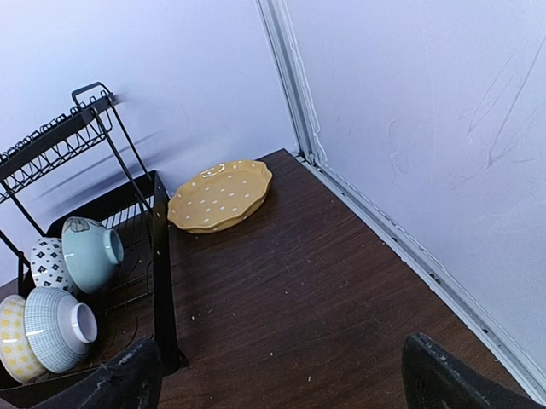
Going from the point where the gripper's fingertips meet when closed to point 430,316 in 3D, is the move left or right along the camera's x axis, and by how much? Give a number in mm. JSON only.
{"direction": "right", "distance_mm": 149}

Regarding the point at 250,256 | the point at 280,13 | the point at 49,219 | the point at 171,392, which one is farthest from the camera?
the point at 49,219

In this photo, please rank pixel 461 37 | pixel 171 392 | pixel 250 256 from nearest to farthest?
pixel 461 37 → pixel 171 392 → pixel 250 256

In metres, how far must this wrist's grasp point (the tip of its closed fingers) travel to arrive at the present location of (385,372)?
0.18

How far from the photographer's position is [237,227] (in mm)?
437

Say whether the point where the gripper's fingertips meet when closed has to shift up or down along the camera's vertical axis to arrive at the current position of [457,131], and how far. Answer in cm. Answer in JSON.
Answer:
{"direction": "up", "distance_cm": 11.9}

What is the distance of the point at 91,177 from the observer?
19.71 inches

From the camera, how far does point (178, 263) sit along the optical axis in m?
0.41

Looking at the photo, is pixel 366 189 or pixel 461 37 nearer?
pixel 461 37

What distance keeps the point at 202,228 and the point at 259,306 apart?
0.554 feet

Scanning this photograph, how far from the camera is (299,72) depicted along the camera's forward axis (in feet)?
1.65

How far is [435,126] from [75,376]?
435 mm

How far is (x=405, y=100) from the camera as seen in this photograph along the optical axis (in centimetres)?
27.6

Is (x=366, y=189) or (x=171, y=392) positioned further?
(x=366, y=189)

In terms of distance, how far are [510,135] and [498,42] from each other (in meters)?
0.07

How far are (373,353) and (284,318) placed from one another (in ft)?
0.33

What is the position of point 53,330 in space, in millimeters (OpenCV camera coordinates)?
(-245, 141, 230)

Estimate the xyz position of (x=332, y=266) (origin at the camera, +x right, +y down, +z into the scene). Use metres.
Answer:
(0.065, 0.076, 0.332)

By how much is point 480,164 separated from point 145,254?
0.45m

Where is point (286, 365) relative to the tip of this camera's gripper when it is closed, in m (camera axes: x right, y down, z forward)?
(0.007, 0.102, 0.156)

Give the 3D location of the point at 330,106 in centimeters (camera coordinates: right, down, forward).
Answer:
(8.9, -15.9, 45.8)

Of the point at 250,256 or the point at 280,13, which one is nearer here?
the point at 250,256

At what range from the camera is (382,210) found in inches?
16.04

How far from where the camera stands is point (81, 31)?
363 mm

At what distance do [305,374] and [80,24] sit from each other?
608mm

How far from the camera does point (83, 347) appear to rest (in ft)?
0.84

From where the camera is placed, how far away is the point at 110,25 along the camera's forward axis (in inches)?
14.96
